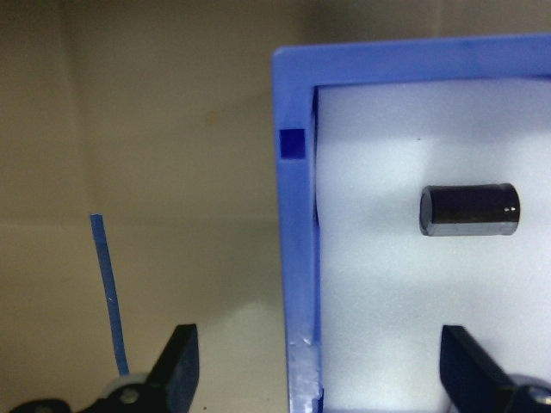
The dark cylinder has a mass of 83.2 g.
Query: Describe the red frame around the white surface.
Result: The frame is blue, not red.
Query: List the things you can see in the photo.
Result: Dark cylinder, blue-framed white panel, blue strip, brown surface, gripper fingers
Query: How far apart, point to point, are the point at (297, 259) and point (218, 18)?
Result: I'd say 17.3 centimeters.
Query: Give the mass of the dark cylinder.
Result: 83.2 g
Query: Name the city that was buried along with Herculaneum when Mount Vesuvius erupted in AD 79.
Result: Pompeii was buried along with Herculaneum in that eruption.
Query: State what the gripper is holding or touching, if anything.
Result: It isn't holding anything.
